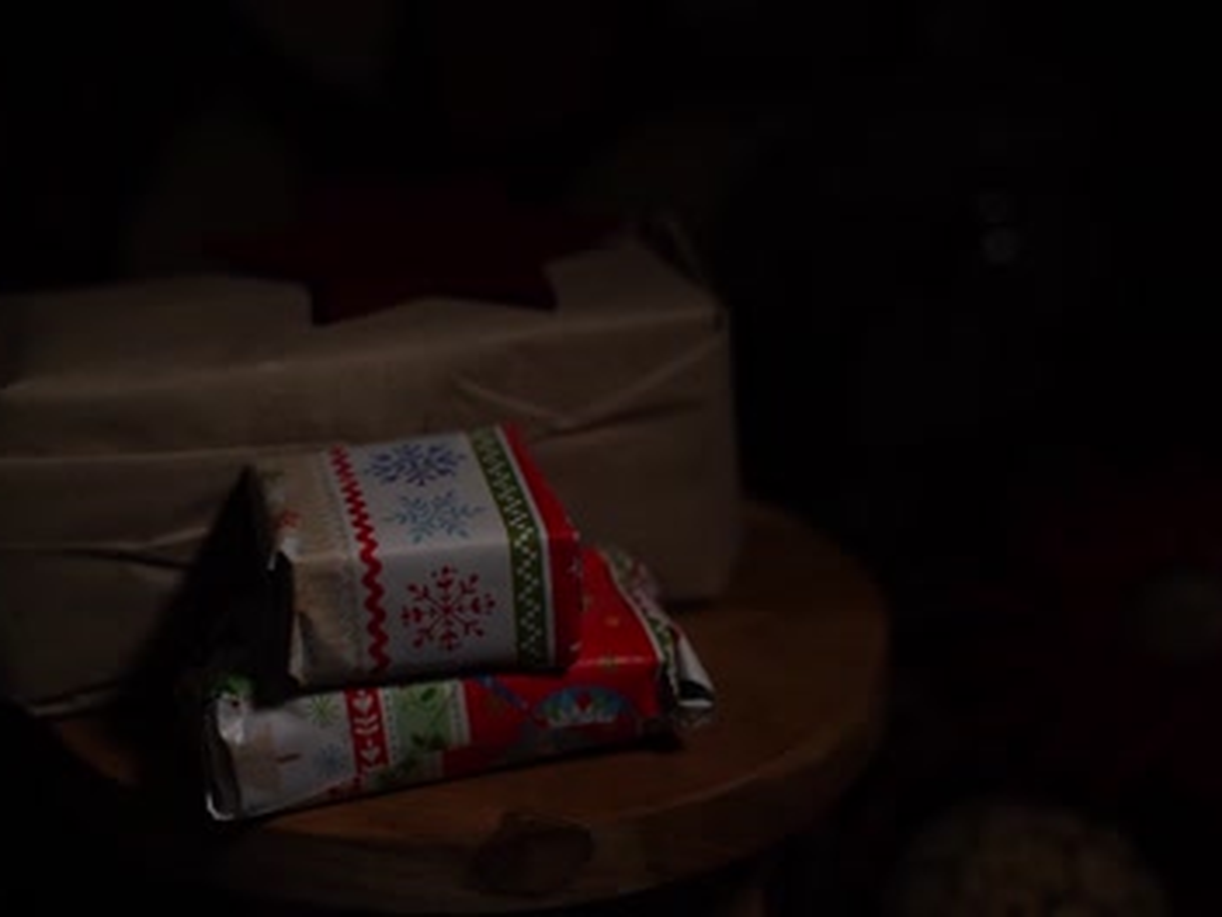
### The small gift package at x=459, y=710: how long in cm?
14.0 centimetres

### What depth does the camera see the small gift package at x=459, y=710 at in cm?
65.7 centimetres

